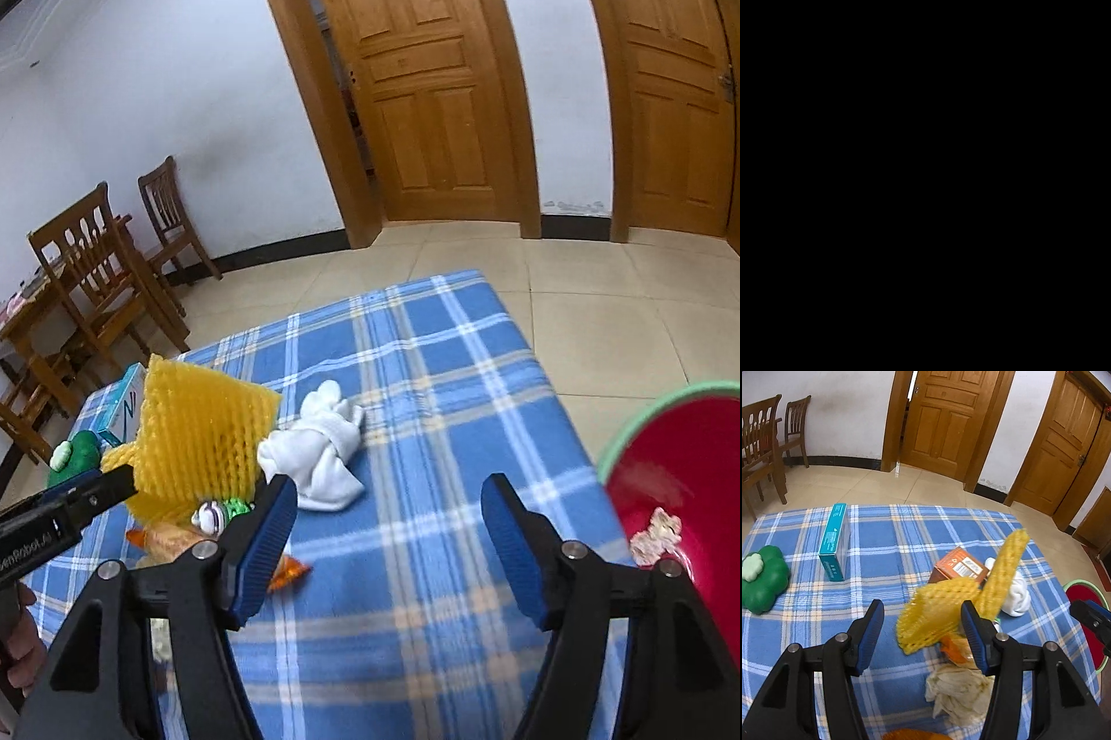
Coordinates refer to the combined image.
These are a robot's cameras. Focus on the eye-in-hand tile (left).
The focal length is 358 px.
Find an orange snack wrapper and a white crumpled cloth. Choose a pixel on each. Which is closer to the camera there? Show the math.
Orange snack wrapper: pixel (166, 538), depth ≈ 15.8 cm
White crumpled cloth: pixel (323, 445), depth ≈ 19.4 cm
Depths: 15.8 < 19.4
Closer to the camera: orange snack wrapper
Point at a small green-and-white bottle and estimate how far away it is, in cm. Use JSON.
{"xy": [219, 511], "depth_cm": 17.5}
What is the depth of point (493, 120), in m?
1.267
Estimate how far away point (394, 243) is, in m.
1.753
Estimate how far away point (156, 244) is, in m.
2.035
